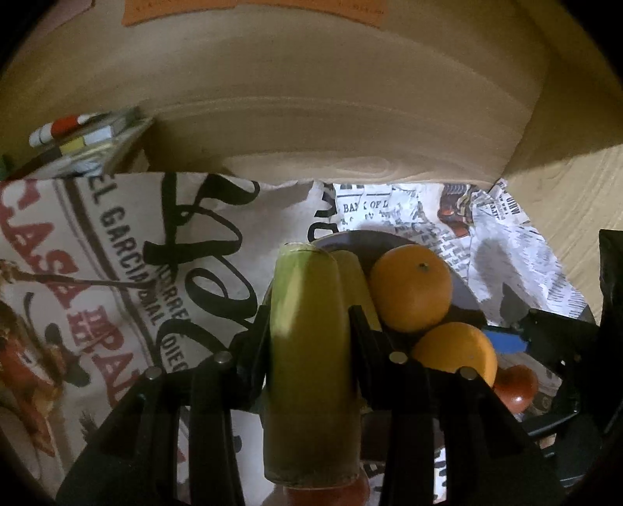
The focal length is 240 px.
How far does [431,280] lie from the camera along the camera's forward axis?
0.474 ft

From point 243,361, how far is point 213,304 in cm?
10.7

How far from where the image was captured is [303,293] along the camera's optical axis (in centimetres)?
10.1

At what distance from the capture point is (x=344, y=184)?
0.830 feet

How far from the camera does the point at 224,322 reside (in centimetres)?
16.5

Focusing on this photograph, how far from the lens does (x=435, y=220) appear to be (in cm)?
29.6

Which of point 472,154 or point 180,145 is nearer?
point 180,145

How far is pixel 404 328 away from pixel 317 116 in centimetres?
18.6

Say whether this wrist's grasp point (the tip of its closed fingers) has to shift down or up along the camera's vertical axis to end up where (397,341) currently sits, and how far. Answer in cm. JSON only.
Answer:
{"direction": "down", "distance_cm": 3.3}

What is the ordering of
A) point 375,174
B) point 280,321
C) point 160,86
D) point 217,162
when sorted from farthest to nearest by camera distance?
1. point 375,174
2. point 217,162
3. point 160,86
4. point 280,321

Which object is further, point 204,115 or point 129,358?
point 204,115

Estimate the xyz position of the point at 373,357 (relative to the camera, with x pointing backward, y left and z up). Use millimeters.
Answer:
(-78, -22, -38)

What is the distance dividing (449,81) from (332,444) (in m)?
0.305

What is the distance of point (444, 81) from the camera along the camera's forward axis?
174mm

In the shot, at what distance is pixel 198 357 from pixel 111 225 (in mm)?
103

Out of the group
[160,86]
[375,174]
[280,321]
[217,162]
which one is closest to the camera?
[280,321]

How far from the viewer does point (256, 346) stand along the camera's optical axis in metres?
0.085

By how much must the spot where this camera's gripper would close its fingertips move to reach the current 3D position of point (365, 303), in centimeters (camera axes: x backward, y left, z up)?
(-1.5, -3.4, 0.2)

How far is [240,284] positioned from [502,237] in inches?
15.52

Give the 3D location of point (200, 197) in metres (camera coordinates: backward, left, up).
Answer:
(-0.120, 0.061, 0.030)

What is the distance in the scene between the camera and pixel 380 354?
8.0 centimetres

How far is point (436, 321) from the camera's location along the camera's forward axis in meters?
0.148

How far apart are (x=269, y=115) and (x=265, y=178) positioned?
0.065 metres

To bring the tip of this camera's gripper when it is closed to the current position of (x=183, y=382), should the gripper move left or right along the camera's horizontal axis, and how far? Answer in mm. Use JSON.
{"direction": "left", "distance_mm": 46}

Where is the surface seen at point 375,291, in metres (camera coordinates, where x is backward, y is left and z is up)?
(-0.157, -0.044, -0.027)

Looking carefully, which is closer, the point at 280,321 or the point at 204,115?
the point at 280,321

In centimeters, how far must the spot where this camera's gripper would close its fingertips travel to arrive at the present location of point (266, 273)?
7.8
